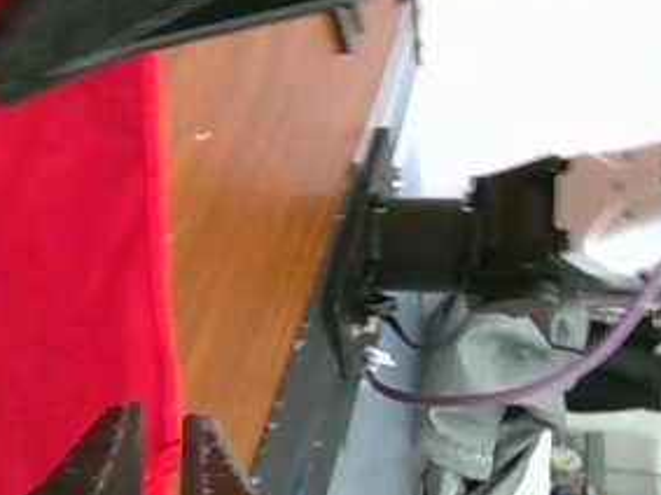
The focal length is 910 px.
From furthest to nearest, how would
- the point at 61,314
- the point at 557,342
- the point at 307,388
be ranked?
1. the point at 557,342
2. the point at 307,388
3. the point at 61,314

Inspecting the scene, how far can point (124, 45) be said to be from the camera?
0.536ft

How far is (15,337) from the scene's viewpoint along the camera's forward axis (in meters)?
0.216

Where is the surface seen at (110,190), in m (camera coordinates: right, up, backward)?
(-0.065, 0.017, -0.263)

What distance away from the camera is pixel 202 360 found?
13.84 inches

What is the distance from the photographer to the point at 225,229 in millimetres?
375

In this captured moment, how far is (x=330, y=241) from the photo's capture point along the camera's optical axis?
0.556 metres

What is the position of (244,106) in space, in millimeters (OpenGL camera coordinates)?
(-38, 60, -391)

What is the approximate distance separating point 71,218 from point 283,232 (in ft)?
0.731

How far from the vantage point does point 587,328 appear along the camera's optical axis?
0.930m

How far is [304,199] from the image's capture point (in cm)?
49.5

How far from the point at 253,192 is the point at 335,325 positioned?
156 millimetres

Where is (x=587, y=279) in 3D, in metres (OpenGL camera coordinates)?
(0.147, -0.019, -0.551)

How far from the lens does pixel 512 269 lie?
555 millimetres

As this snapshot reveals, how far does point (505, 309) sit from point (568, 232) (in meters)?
0.074

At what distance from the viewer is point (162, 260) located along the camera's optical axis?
29.4 centimetres

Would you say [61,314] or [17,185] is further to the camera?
[61,314]

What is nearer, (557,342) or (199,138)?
(199,138)

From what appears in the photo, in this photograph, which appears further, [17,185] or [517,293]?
[517,293]

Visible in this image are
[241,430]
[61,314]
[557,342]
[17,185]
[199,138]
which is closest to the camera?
[17,185]

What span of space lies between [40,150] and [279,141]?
226mm

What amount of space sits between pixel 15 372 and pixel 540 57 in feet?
2.318

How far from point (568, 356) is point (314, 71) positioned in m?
0.519
